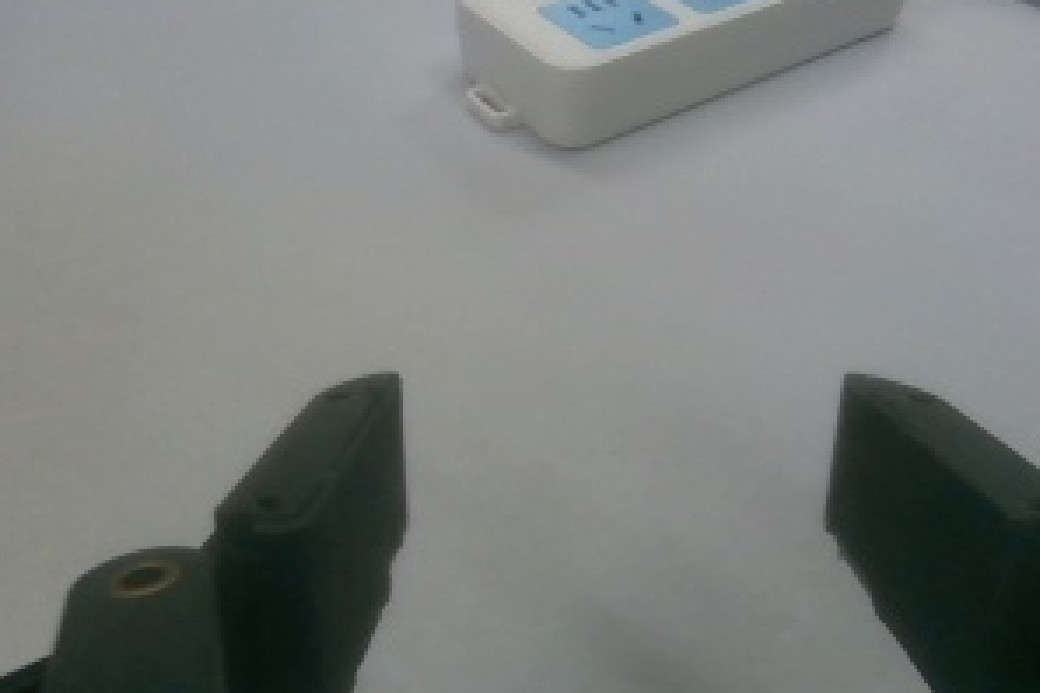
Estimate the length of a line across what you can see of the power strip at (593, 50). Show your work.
Real size ≈ 13.4 cm
Opposite edges: (463, 50), (831, 50)
Size in the image = 831 - 463 = 368 px
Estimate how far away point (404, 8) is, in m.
0.305
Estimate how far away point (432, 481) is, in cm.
16.3
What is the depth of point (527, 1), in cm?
24.5
